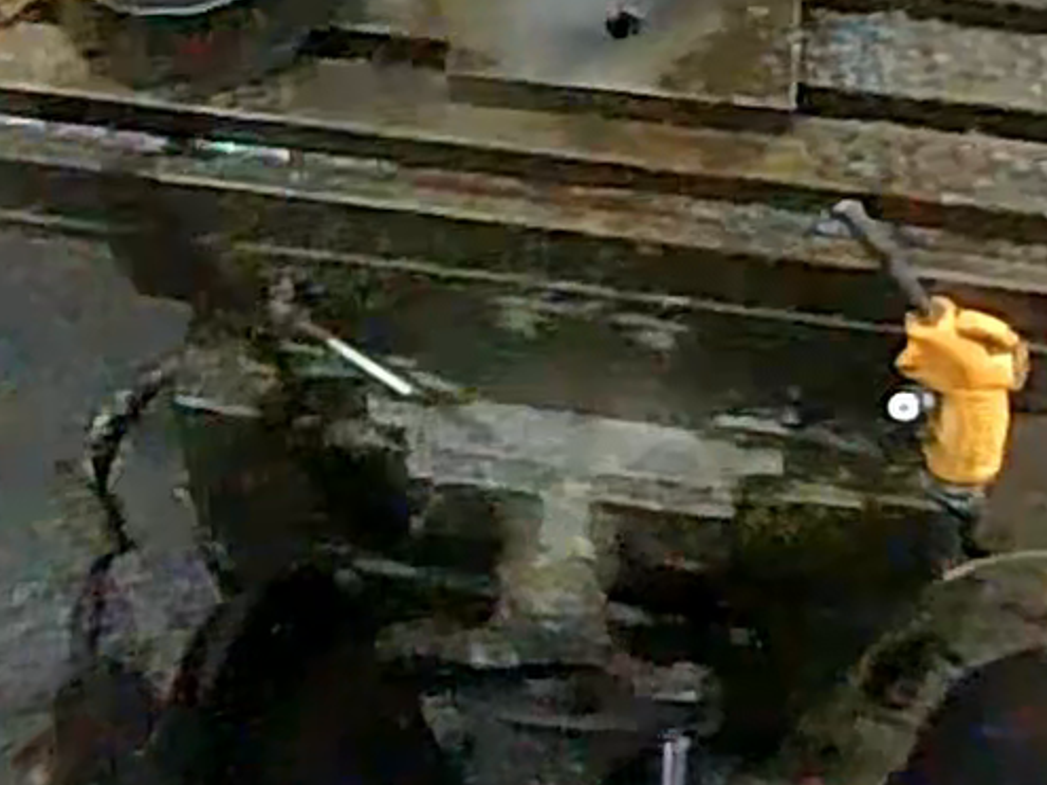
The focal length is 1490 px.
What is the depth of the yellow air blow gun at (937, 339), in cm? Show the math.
Edge pixels: (860, 202), (971, 517)
True size ≈ 12.8 cm
Apparent size = √((971 − 860)² + (517 − 202)²) = 334 px
Distance from the camera = focal length × true size ÷ apparent size = 1490 × 12.8 ÷ 334 = 57.1 cm
